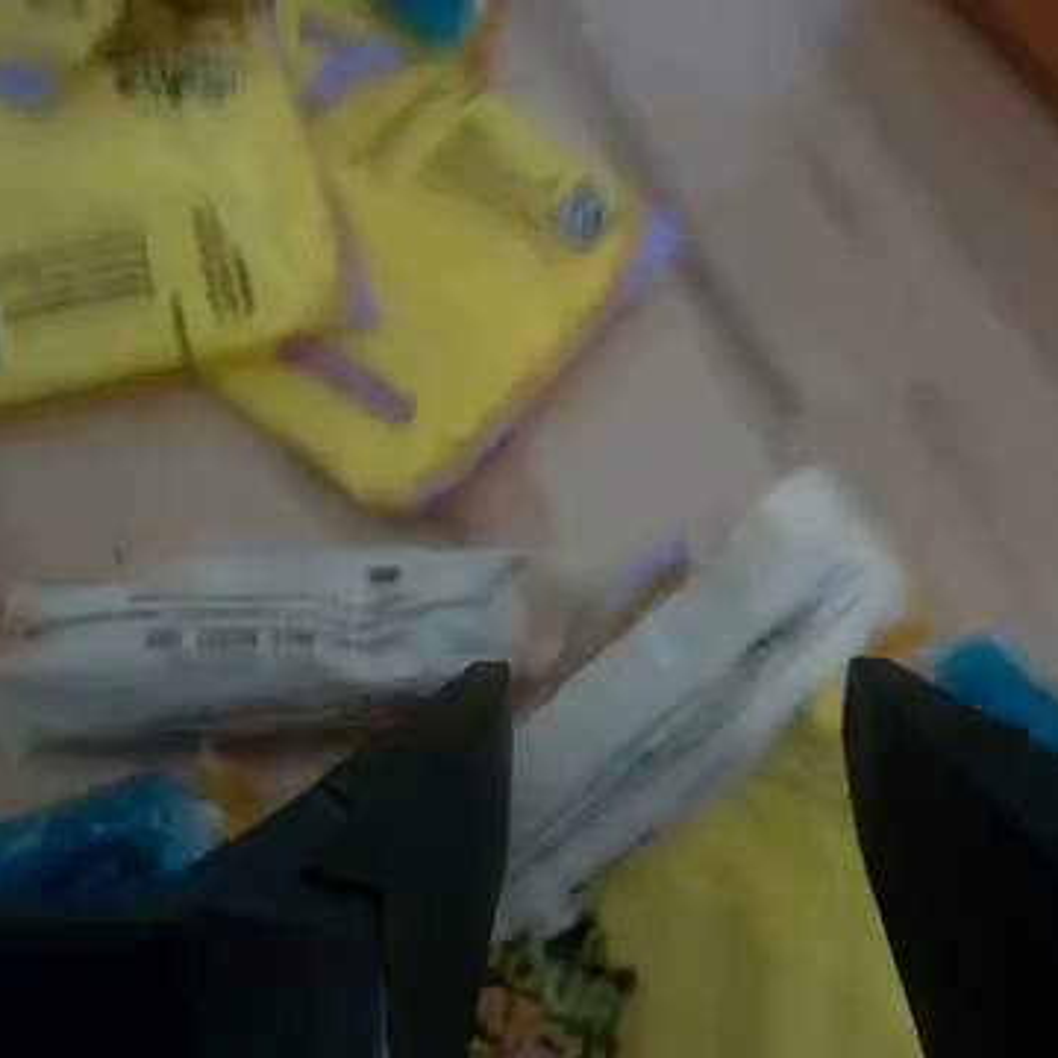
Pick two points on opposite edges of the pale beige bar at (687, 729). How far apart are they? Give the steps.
True span: about 2.3 cm
Endpoints: (608, 646), (736, 781)
Apparent span = sqrt((736 - 608)^2 + (781 - 646)^2) = 186 px
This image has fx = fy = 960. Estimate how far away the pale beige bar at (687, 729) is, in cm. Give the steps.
Distance = focal length * true span / apparent span = 960 * 2.3 / 186 = 11.9 cm
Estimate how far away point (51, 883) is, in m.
0.11
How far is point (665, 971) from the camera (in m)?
0.12
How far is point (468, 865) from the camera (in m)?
0.09
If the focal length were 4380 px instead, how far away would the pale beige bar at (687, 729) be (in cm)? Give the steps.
Distance = focal length * true span / apparent span = 4380 * 2.3 / 186 = 54.2 cm
